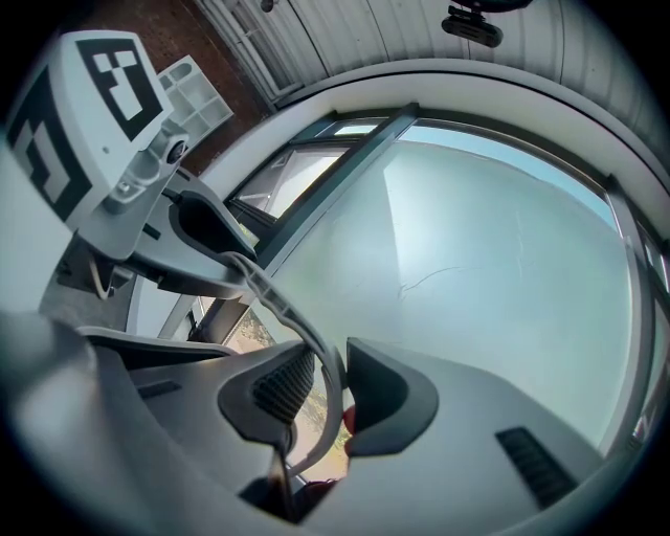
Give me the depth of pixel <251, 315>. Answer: 62.8 centimeters
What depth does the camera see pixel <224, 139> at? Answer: 162.0 centimeters
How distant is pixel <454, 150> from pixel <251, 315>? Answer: 134.1 centimeters
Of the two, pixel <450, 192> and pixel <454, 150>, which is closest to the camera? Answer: Pixel <450, 192>
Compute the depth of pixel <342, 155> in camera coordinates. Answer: 72.7 centimeters
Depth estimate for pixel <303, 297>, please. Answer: 56.1 centimeters
